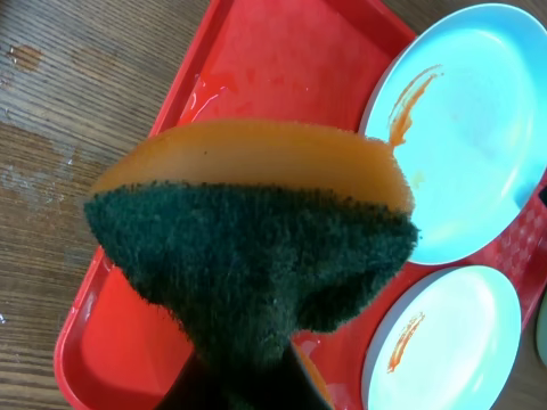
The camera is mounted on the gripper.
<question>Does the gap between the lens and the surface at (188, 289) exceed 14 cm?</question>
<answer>no</answer>
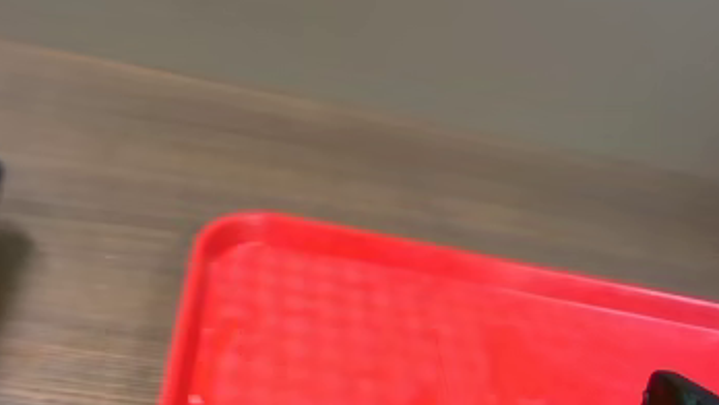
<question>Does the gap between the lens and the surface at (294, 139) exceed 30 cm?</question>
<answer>yes</answer>
